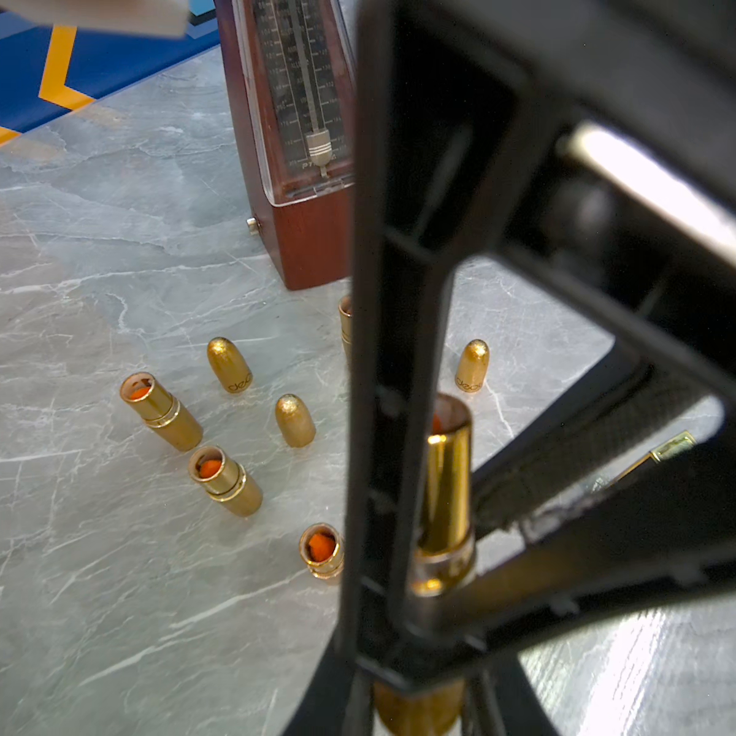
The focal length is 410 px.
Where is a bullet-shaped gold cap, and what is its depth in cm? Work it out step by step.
Location: (226, 359)
Edges: (212, 339), (244, 389)
Span in pixels = sqrt((244 - 212)^2 + (389 - 339)^2) = 59 px
True span: about 3.8 cm
Depth = focal length * true span / span in pixels = 410 * 3.8 / 59 = 26.4 cm
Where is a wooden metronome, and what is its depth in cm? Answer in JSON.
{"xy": [283, 39], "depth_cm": 22.0}
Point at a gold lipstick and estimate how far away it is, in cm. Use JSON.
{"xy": [165, 415], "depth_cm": 21.8}
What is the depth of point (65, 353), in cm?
28.0
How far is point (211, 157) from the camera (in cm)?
39.6
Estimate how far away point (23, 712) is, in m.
0.19
